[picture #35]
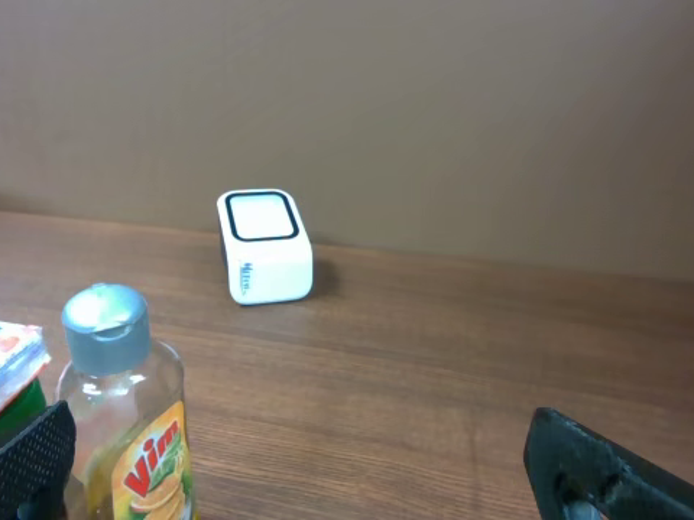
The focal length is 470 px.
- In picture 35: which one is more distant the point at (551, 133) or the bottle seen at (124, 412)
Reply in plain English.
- I think the point at (551, 133).
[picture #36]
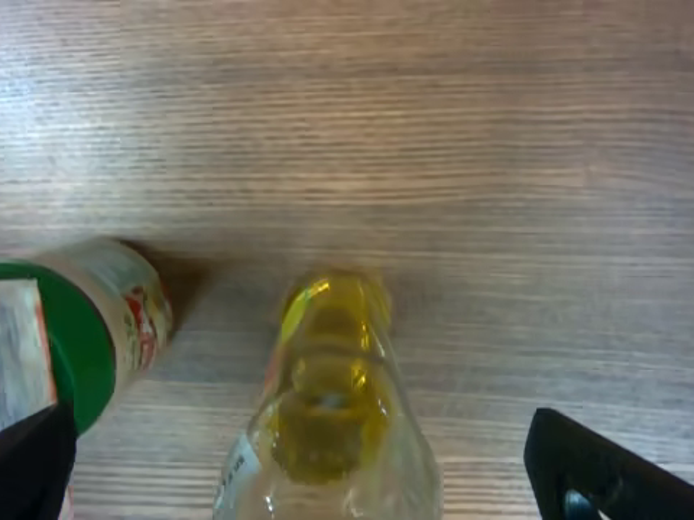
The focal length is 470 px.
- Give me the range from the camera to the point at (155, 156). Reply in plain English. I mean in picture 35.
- Maybe 24 inches.
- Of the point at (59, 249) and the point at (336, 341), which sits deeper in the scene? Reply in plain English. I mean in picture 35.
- I think the point at (59, 249).
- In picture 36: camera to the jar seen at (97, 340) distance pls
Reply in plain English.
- 6 inches or so.
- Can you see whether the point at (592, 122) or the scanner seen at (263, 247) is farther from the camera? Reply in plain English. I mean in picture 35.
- It would be the point at (592, 122).
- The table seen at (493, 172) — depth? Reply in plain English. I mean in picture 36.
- 8 inches, roughly.
